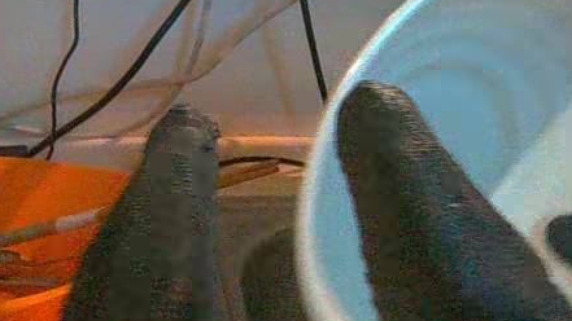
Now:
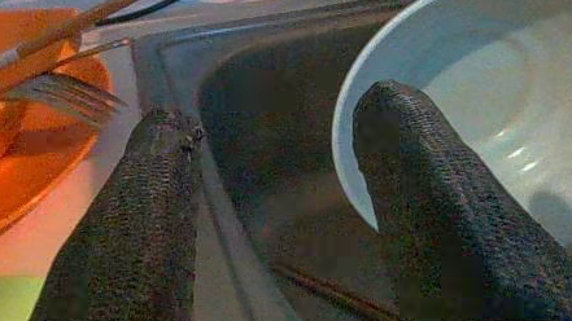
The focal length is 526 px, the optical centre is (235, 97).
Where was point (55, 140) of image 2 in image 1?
hidden
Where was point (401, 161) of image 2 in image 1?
on the gripper
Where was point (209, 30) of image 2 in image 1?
[253, 203]
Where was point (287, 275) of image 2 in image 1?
out of view
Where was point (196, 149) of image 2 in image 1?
on the gripper
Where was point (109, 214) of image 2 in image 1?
on the gripper
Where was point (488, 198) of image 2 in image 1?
on the gripper
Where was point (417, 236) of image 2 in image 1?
on the gripper
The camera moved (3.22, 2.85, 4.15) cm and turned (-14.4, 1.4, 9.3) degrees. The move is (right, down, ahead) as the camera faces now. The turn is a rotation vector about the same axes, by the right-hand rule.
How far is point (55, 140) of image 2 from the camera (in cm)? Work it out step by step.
Same point in image 1: hidden, so can't triangulate
Depth by eye ≈ 29.5 cm
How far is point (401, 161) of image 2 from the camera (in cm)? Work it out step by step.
Same point in image 1: it moves with the camera, so can't triangulate
Depth by eye ≈ 8.2 cm
